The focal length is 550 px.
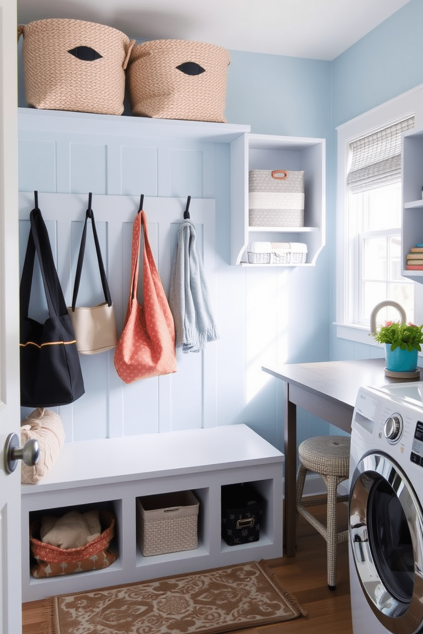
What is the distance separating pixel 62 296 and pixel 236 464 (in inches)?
43.0

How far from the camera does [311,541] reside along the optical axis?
2.66 m

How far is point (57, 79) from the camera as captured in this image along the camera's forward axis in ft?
7.52

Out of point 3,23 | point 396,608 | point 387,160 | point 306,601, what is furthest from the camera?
point 387,160

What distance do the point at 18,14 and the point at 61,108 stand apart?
547 millimetres

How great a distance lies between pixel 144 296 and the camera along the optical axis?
2.64m

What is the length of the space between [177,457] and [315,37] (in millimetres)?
2160

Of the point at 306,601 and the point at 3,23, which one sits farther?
the point at 306,601

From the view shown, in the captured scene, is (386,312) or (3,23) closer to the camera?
(3,23)

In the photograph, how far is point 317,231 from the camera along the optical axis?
2.81 meters

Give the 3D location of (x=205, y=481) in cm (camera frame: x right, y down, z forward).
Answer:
(-3, 71, 240)

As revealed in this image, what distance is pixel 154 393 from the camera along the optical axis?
9.27 ft

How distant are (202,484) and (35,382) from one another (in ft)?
2.81

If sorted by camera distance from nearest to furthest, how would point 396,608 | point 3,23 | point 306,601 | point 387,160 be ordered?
point 3,23 < point 396,608 < point 306,601 < point 387,160

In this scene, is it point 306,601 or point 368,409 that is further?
point 306,601

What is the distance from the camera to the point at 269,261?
110 inches

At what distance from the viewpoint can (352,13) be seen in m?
2.50

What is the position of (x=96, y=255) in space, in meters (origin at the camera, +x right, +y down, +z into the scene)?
(-0.56, -0.30, 2.67)

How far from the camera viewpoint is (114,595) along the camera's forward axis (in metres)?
2.22

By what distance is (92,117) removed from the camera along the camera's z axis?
239 centimetres

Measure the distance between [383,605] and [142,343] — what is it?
1.48m

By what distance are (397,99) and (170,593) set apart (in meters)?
2.33

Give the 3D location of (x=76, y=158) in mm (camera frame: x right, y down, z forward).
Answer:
(-650, -762, 2620)
